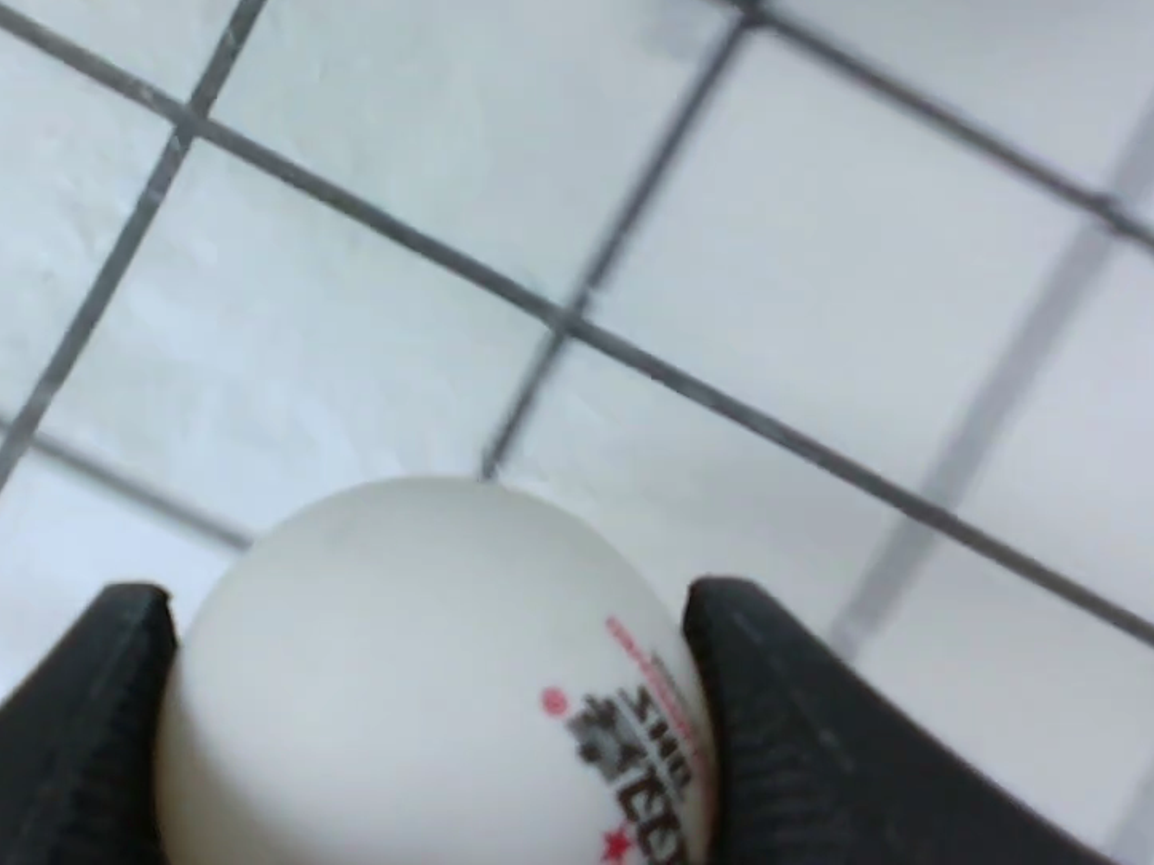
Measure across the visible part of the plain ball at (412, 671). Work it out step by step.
Actual span ~ 3.7 cm
Opposite edges: (173, 671), (695, 671)
Span in the image = 695 - 173 = 522 px
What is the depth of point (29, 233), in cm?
14.3
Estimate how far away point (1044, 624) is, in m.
0.159
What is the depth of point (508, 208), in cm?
14.7
